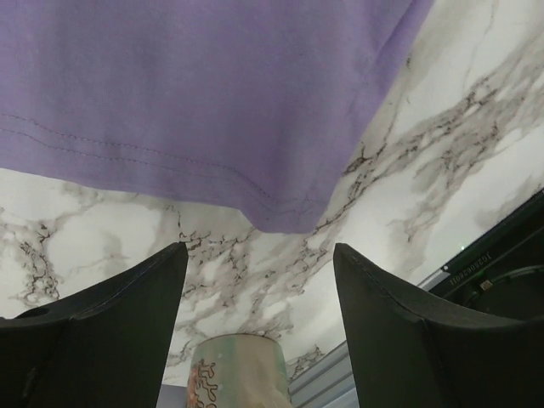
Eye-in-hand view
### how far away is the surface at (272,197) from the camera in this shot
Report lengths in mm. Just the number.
164

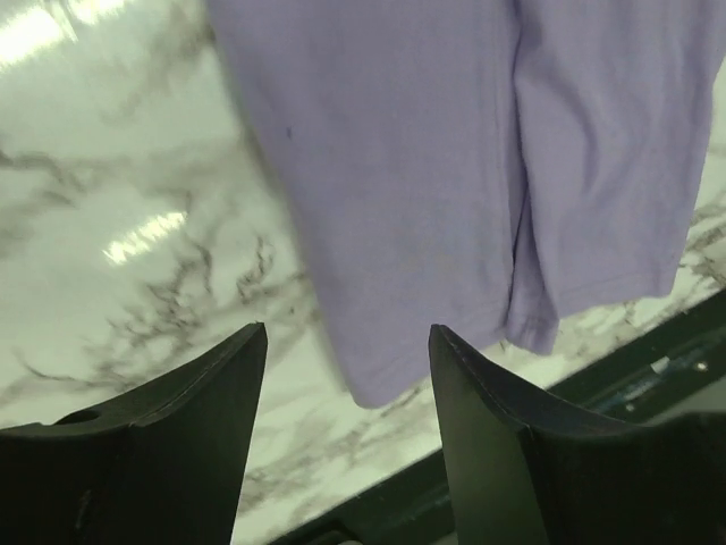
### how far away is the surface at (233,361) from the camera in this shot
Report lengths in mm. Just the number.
111

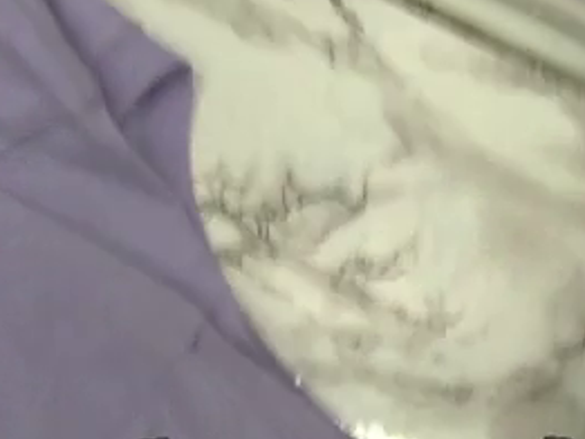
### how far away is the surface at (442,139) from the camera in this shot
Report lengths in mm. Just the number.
338

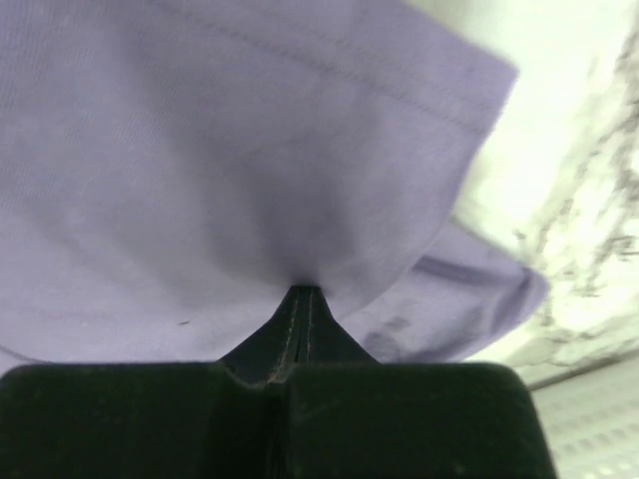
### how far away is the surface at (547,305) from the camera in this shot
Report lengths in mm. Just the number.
210

